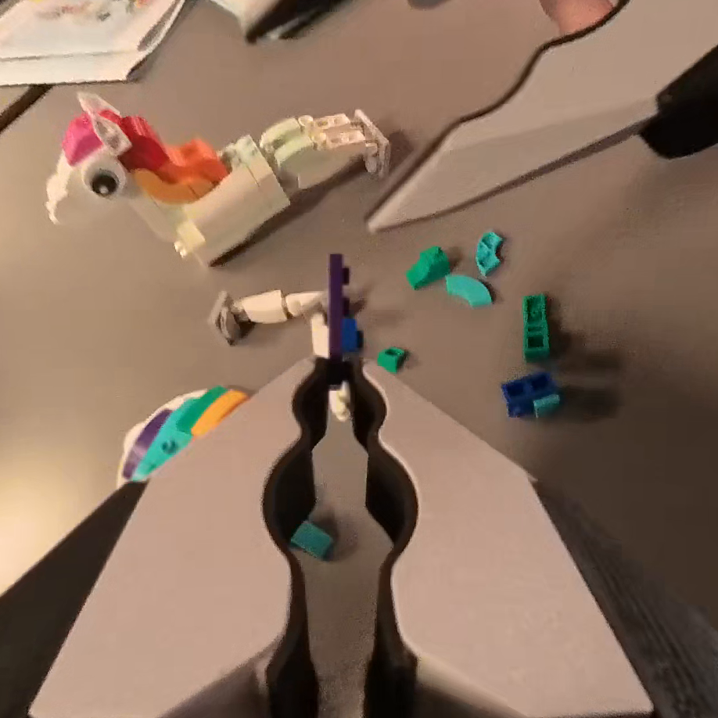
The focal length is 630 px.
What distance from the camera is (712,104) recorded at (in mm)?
158

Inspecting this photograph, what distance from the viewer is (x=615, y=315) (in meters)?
0.225

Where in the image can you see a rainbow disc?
(182, 428)

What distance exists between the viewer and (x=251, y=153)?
0.277 m

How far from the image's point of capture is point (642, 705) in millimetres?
62

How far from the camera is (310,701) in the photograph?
0.173 meters

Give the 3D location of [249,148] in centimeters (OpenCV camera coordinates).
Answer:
(-4.7, -8.6, 27.8)

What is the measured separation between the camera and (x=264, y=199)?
28.1 cm

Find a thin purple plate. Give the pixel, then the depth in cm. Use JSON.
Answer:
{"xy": [336, 311], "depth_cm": 15.2}

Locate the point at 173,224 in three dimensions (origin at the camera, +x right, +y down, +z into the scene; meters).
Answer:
(-0.081, -0.055, 0.279)

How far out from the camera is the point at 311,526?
20.1 cm

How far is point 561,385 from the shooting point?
0.215 metres
